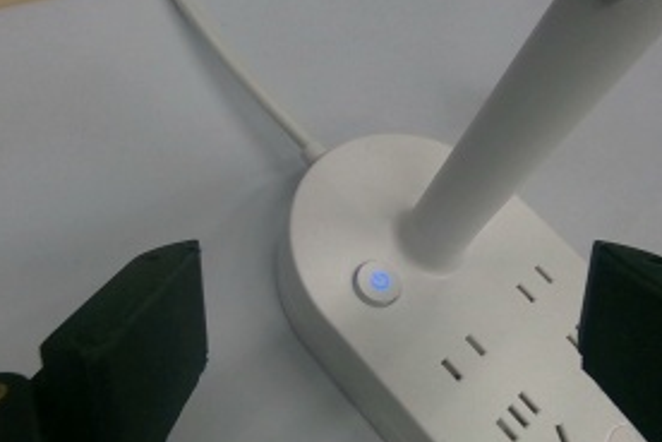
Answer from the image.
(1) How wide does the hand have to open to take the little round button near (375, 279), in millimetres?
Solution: 15 mm
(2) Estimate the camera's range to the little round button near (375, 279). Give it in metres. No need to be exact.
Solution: 0.17 m
